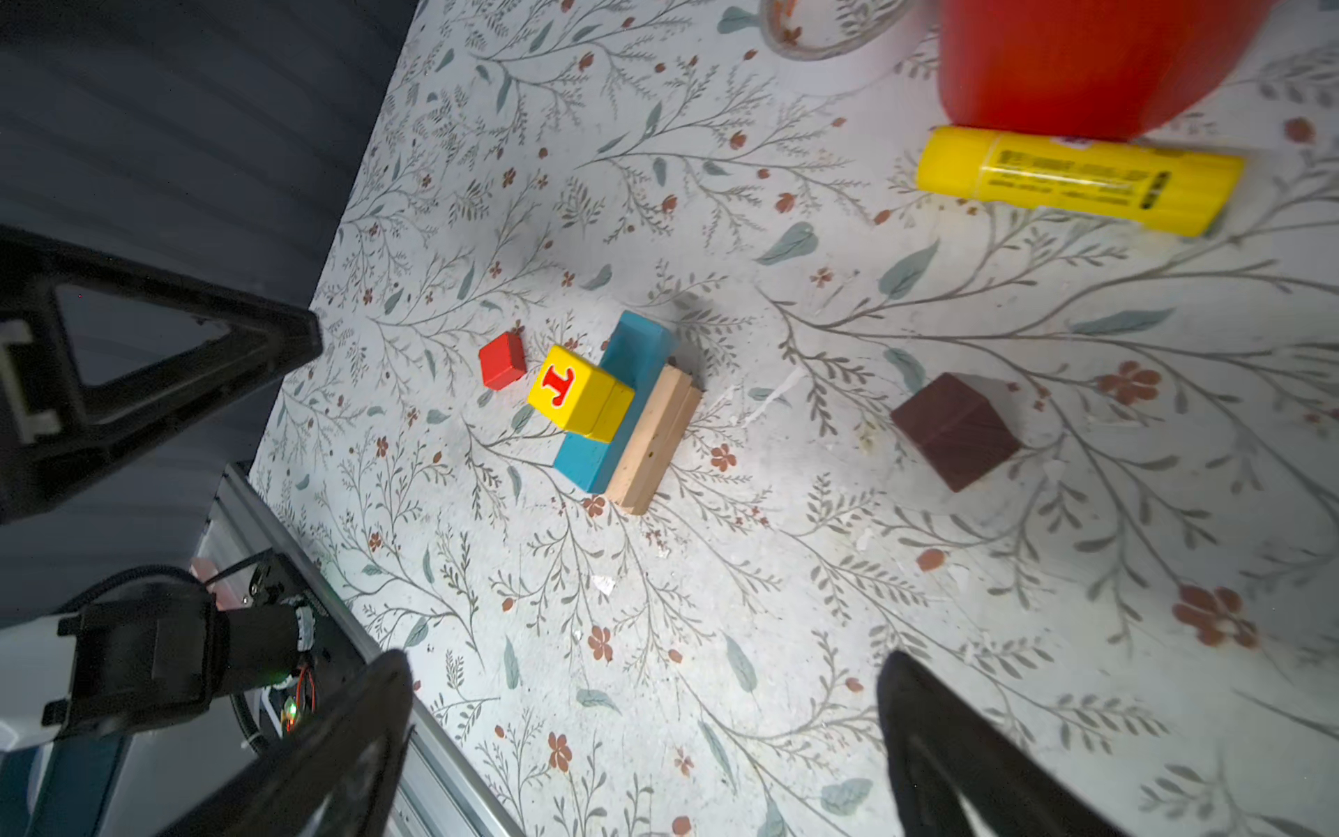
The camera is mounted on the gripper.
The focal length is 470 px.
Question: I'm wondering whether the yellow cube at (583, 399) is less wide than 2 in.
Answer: Yep.

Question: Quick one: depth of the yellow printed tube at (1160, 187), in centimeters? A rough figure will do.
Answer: Approx. 16 cm.

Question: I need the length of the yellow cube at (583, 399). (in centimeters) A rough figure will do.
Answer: Approx. 5 cm.

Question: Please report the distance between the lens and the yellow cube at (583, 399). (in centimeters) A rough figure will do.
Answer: Approx. 21 cm.

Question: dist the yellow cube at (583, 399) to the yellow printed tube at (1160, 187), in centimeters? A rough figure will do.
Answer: Approx. 22 cm.

